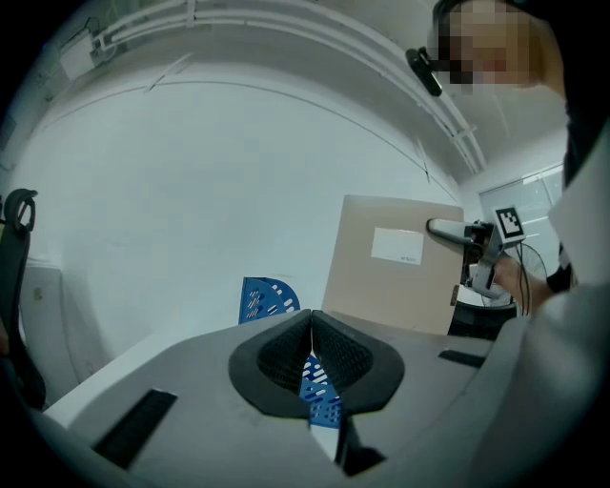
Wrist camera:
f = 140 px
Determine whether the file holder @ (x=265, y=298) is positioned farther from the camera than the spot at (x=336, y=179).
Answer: No.
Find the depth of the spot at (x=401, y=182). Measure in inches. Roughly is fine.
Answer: Depth: 36 inches.
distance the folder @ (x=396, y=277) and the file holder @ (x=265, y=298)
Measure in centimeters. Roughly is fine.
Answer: Straight line: 25 centimeters.
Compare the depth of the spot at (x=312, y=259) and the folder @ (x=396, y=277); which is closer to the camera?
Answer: The folder @ (x=396, y=277).
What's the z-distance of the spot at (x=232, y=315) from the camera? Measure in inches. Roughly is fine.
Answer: 18 inches from the camera.
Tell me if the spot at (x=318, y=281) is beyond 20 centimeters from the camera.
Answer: Yes.
